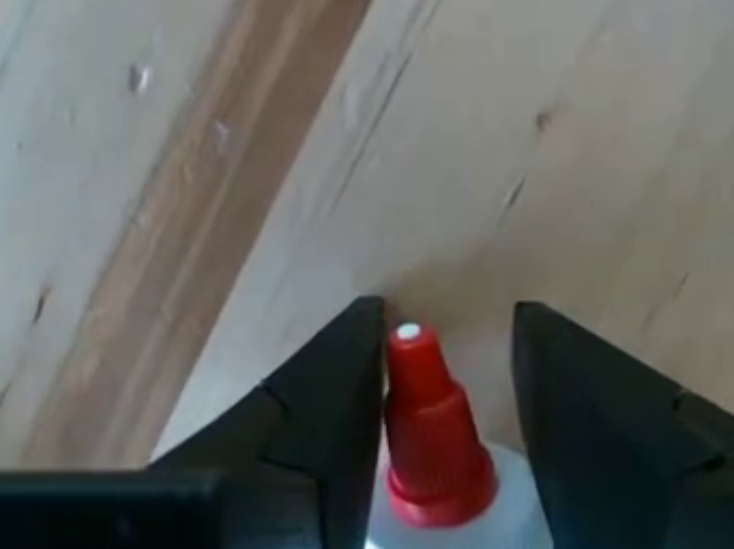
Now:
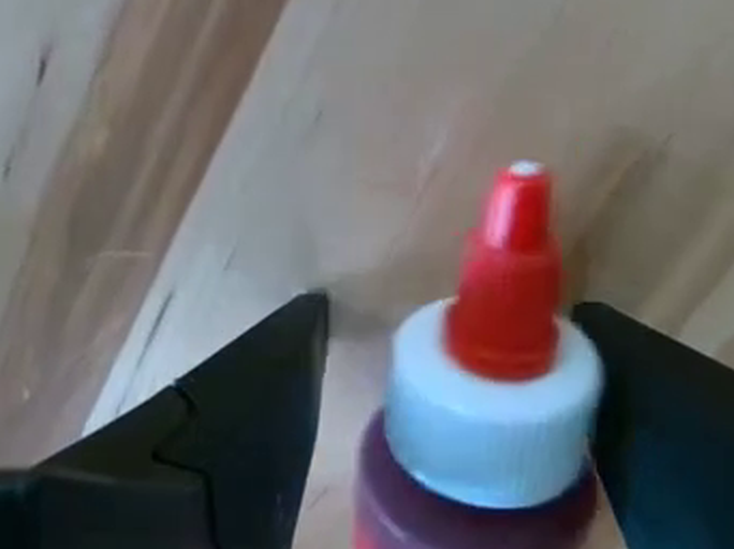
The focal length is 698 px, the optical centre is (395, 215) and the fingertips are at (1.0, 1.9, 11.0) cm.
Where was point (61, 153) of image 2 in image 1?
[53, 381]
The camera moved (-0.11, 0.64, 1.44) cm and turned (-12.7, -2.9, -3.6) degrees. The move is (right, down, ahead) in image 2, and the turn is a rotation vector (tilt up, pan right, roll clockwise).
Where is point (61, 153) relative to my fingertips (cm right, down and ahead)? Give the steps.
Same point in image 1: (53, 381)
Lens distortion: small
Without the rotation = (53, 381) rotated by (12.7, 2.9, 3.6) degrees = (99, 202)
Disparity in y = 202 - 153 = 49 px
Pixels from centre = 202 - 215 = -13 px
Depth = (focal length * move down - pixels from centre * move ahead) / disparity = (698 * 0.64 - (-13) * 1.44) / 49 = (446.72 - (-18.72)) / 49 = 465.44 / 49 = 9.5 cm
Right of the camera = (x - centre x) * depth / focal length = (61 - 395) * 9.5 / 698 = -4.5 cm
Down from the camera = (y - centre y) * depth / focal length = (153 - 215) * 9.5 / 698 = -0.8 cm
From the fingertips = (right, down, depth) - fingertips = (-4.5, -0.8, 9.5) - (1.0, 1.9, 11.0) = (-5.5, -2.7, -1.5) cm
Between the fingers? no
